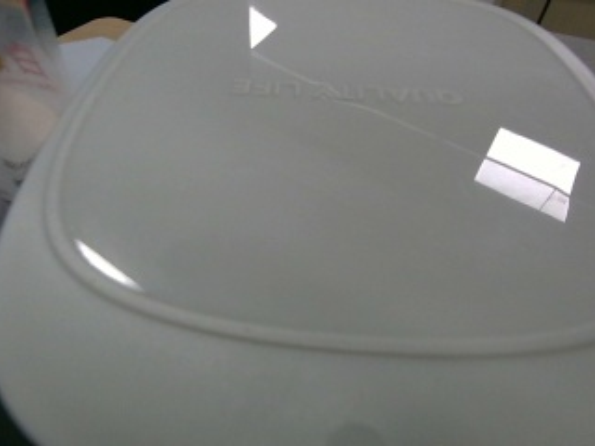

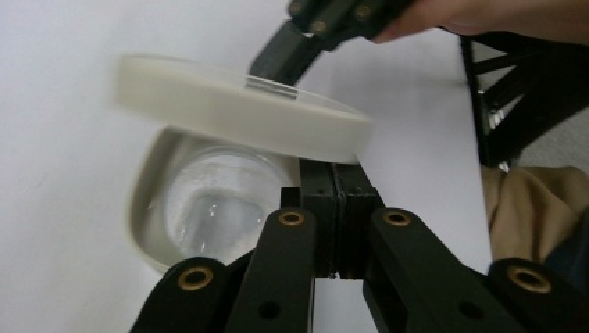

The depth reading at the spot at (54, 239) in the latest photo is 7 inches.
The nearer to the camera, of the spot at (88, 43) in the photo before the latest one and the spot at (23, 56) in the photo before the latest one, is the spot at (23, 56) in the photo before the latest one.
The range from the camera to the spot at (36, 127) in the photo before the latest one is 8 inches.
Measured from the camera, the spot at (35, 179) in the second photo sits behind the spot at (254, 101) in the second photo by 5 inches.
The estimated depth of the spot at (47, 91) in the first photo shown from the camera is 8 inches.
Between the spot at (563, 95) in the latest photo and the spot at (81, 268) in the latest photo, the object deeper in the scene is the spot at (563, 95) in the latest photo.
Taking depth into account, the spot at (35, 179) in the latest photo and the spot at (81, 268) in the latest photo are 3 inches apart.
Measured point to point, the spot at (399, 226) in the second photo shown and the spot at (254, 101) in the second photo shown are 2 inches apart.
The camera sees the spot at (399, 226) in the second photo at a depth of 3 inches.
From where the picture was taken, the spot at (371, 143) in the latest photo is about 11 inches away.
